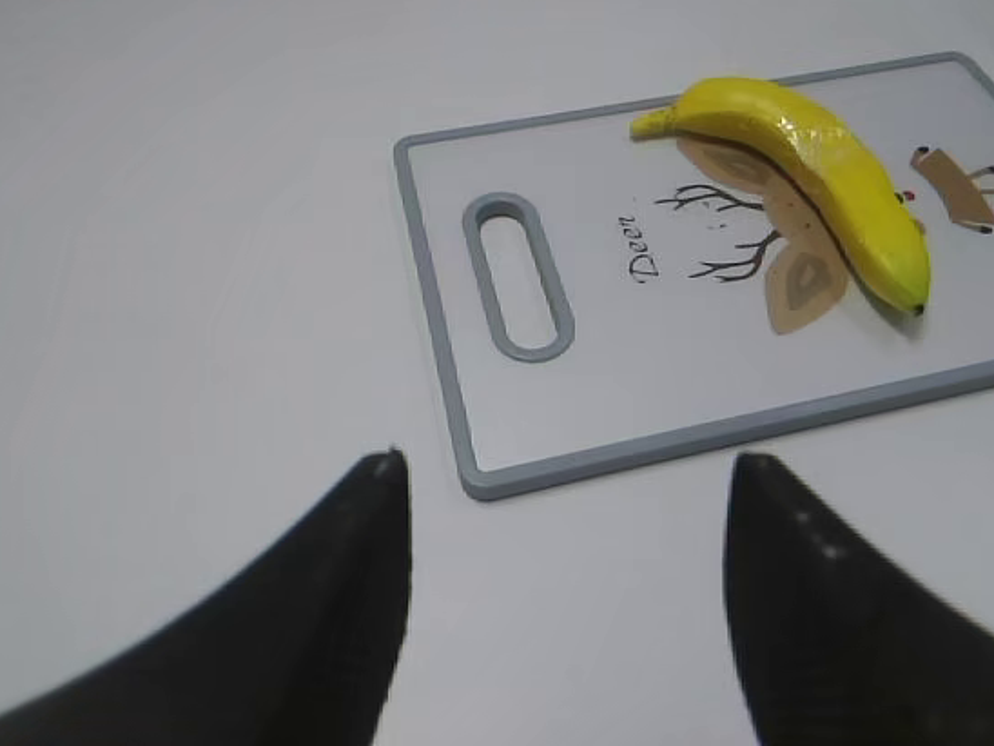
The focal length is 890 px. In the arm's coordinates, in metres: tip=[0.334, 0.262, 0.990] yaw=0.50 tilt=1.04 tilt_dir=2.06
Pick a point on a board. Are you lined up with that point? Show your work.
Board: pixel (664, 360)
Where the gripper would land if lowered straight down: below the picture
Error right in the picture ≈ 0.054 m
Error up in the picture ≈ 0.184 m
Picture right, in the arm's axes = (cos(yaw), sin(yaw)) = (cos(0.50), sin(0.50)) = (0.878, 0.479)
Picture up, in the arm's axes = (-sin(yaw), cos(yaw)) = (-0.479, 0.878)
Move = error right · picture right + error up · picture up = 0.054 · (0.878, 0.479) + 0.184 · (-0.479, 0.878) = (-0.041, 0.187) m
Goal = tip + move = (0.334, 0.262) + (-0.041, 0.187) = (0.293, 0.449) m
Length of the move = √((-0.041)² + 0.187²) = 0.191 m
Lined up (within 0.02 m)? 0.191 ≥ 0.02, so no
